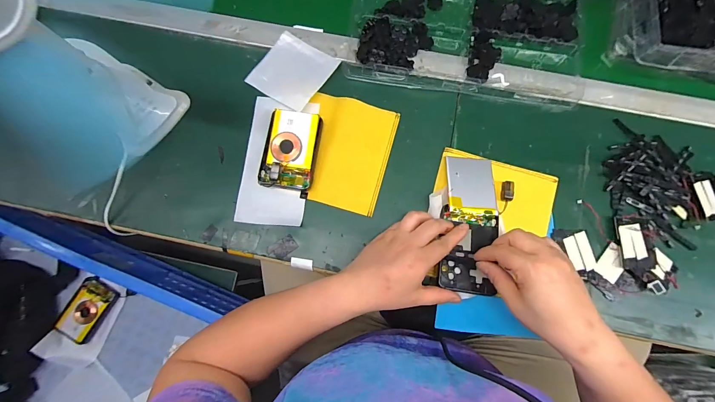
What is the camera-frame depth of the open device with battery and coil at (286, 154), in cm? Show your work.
Opposite edges: (296, 111), (283, 188)
True size across the view ≈ 10.4 cm
Apparent size = √((296 - 283)² + (188 - 111)²) = 78 px
Focal length ≈ 310 px
Depth = focal length · true size / apparent size = 310 · 10.4 / 78 = 41.3 cm
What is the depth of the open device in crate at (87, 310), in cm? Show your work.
Opposite edges: (106, 282), (67, 337)
True size across the view ≈ 12.6 cm
Apparent size = √((106 - 67)² + (337 - 282)²) = 67 px
Depth = focal length · true size / apparent size = 310 · 12.6 / 67 = 58.3 cm
